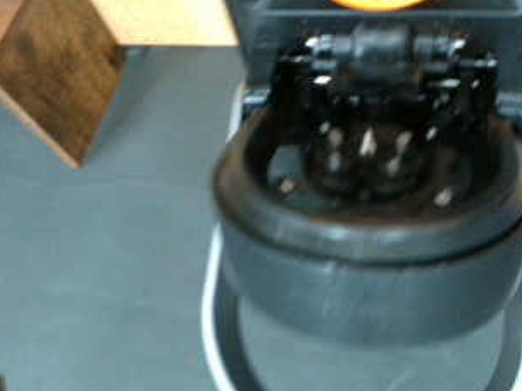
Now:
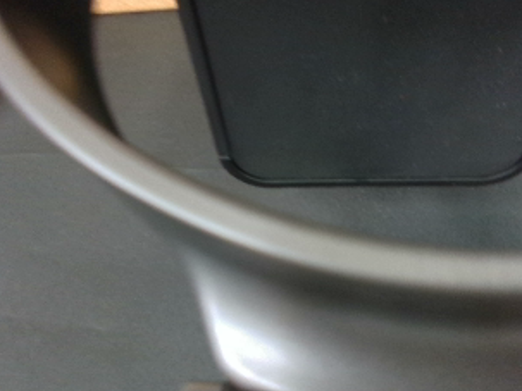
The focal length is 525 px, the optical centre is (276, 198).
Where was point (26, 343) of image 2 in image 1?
[161, 328]
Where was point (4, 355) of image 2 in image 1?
[148, 334]
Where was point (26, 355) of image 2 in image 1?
[161, 336]
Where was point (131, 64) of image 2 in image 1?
[225, 100]
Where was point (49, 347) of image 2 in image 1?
[175, 331]
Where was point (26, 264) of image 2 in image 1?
[157, 270]
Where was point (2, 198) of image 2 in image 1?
[138, 216]
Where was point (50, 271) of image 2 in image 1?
[173, 277]
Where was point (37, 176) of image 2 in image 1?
[160, 200]
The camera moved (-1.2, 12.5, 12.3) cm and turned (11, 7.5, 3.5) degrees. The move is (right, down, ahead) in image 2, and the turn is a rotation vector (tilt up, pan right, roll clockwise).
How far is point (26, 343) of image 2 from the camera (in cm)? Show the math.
Same point in image 1: (161, 328)
Lens distortion: small
With the camera's turn undone = (161, 328) rotated by (-11, -7.5, -3.5) degrees = (87, 460)
Disparity in y = 460 - 343 = 117 px
Pixels from centre = 460 - 198 = 262 px
Depth = (focal length × move down - pixels from centre × move ahead) / disparity = (525 × 12.5 - 262 × 12.3) / 117 = (6562.5 - 3222.6) / 117 = 3339.9 / 117 = 28.5 cm
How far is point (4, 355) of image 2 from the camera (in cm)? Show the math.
Same point in image 1: (148, 334)
Lens distortion: small
With the camera's turn undone = (148, 334) rotated by (-11, -7.5, -3.5) degrees = (72, 469)
Disparity in y = 469 - 355 = 114 px
Pixels from centre = 469 - 198 = 271 px
Depth = (focal length × move down - pixels from centre × move ahead) / disparity = (525 × 12.5 - 271 × 12.3) / 114 = (6562.5 - 3333.3) / 114 = 3229.2 / 114 = 28.3 cm
